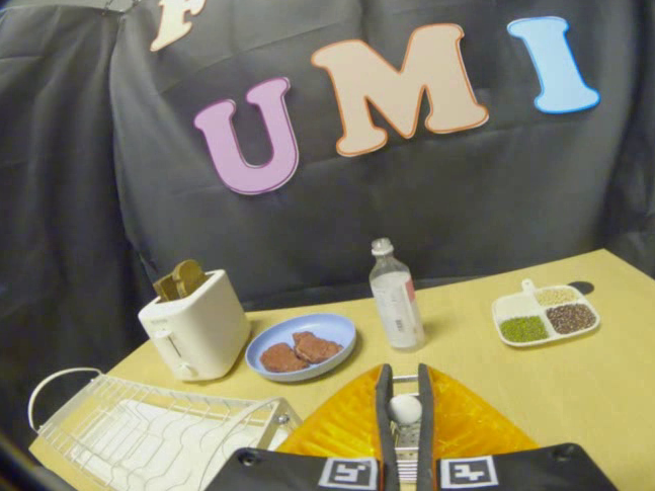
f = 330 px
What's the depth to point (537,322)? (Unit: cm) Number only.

41.9

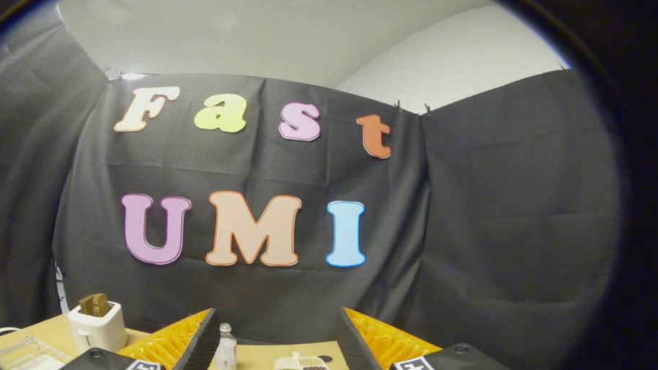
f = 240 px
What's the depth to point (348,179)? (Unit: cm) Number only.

111.3

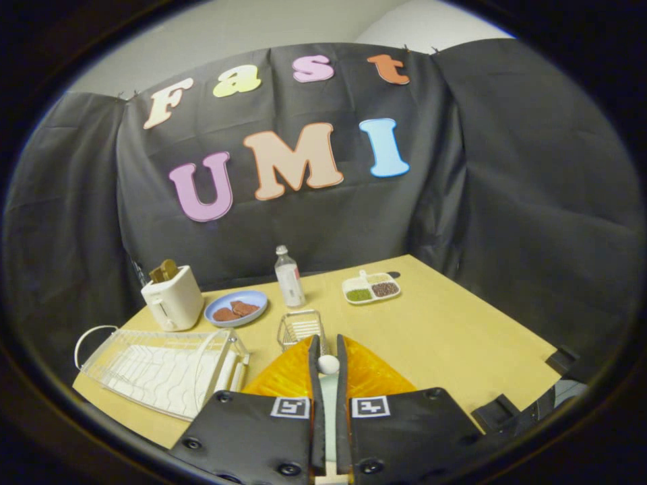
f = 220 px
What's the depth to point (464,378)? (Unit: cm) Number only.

25.5

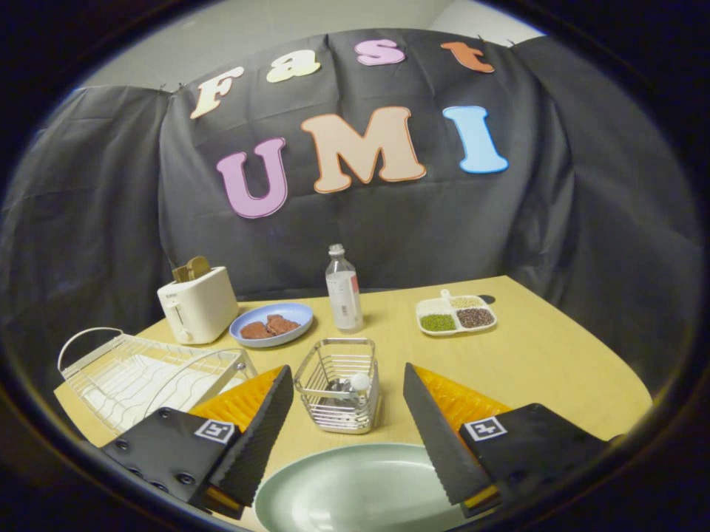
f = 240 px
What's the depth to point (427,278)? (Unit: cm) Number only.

77.7

